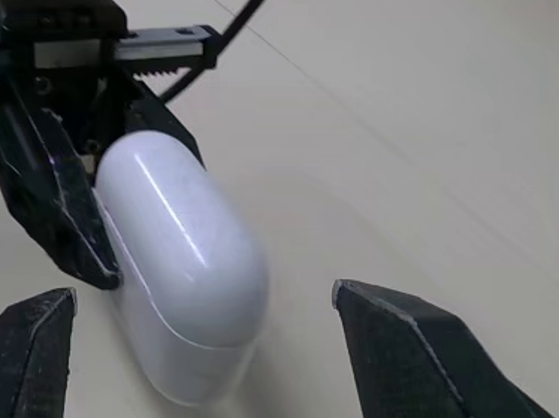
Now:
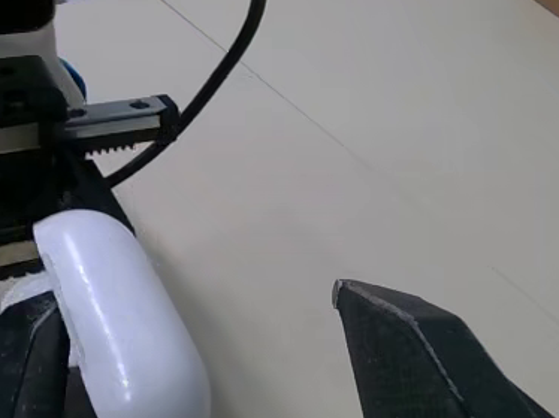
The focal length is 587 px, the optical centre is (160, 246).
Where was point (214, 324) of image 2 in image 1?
hidden
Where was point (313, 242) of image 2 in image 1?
[319, 197]
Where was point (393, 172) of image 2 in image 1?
[398, 135]
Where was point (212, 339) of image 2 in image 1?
hidden
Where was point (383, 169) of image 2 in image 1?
[388, 132]
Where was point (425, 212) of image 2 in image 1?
[427, 173]
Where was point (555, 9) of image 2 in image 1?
out of view
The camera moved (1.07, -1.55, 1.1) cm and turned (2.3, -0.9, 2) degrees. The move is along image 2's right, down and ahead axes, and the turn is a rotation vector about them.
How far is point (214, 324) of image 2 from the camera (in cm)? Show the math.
Match in image 1: hidden, so can't triangulate
Estimated depth ≈ 28.1 cm
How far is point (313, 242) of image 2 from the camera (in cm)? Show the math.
Match in image 1: (319, 197)
Lens distortion: small
With the camera's turn undone = (319, 197) rotated by (-2.3, 0.9, -2) degrees = (327, 215)
Parallax in y = 215 − 242 = -27 px
Pixels from centre = 215 − 246 = -31 px
Depth = (focal length × move down − pixels from centre × move ahead) ÷ parallax = (587 × (-1.55) − (-31) × 1.1) ÷ (-27) = (-909.85 − (-34.1)) ÷ (-27) = -875.75 ÷ (-27) = 32.4 cm
